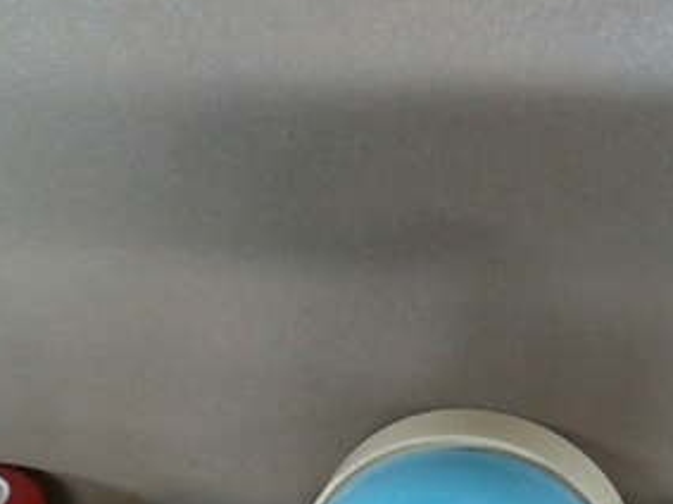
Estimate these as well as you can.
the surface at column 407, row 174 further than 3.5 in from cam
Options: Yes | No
Yes
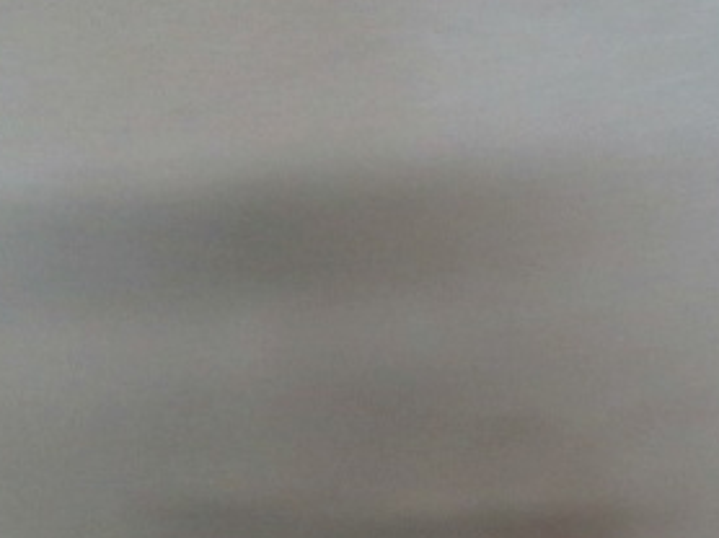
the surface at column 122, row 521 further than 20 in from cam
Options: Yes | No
No
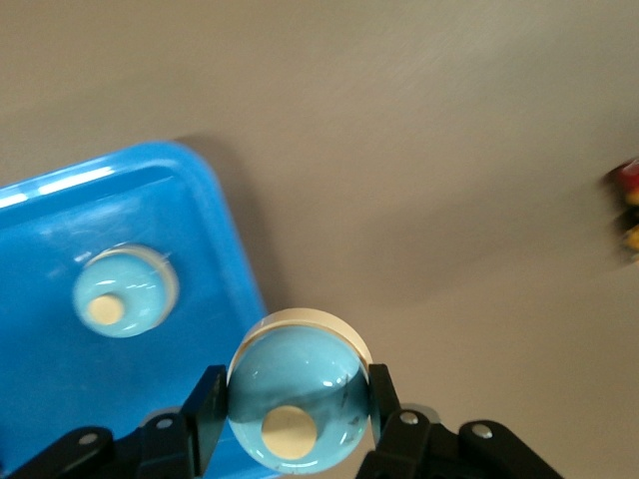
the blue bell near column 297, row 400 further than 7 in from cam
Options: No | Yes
No
